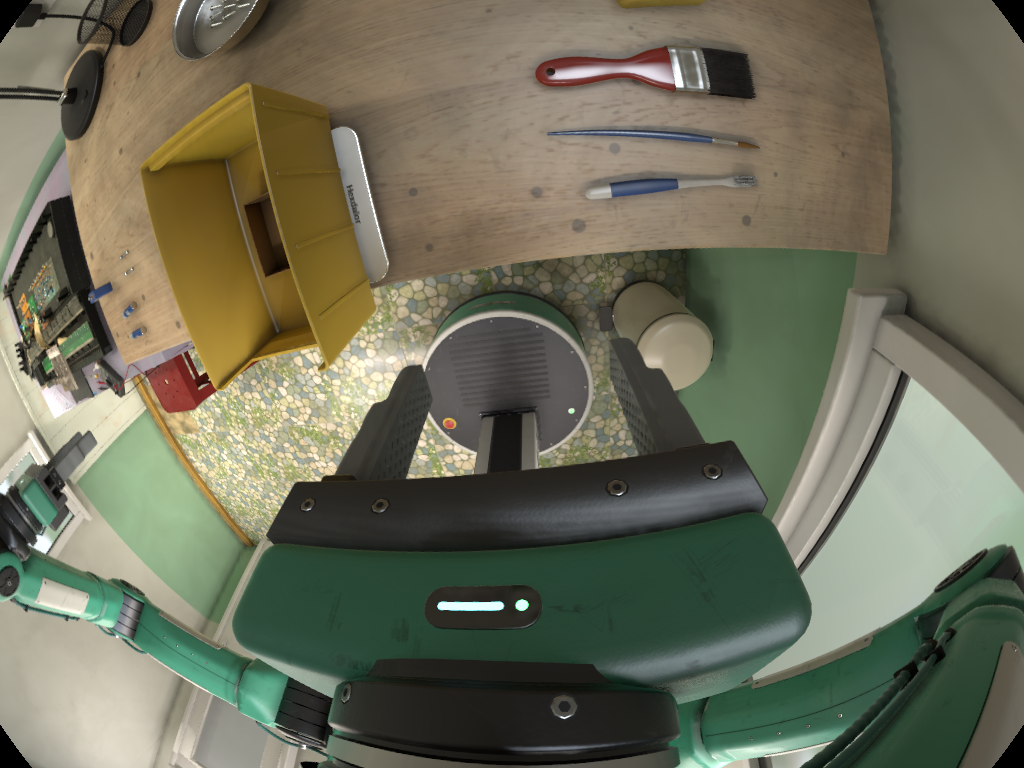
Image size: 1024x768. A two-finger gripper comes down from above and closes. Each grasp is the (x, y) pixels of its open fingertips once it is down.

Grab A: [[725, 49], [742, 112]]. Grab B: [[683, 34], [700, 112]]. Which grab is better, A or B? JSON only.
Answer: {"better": "B", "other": "off_balance"}

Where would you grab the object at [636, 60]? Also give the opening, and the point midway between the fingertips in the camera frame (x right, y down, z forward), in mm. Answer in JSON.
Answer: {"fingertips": [[644, 41], [657, 101]], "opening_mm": 66, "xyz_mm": [132, -296, 244]}

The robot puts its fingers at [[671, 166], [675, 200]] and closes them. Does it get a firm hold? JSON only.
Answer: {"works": true}

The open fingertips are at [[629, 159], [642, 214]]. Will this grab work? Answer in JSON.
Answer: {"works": true}

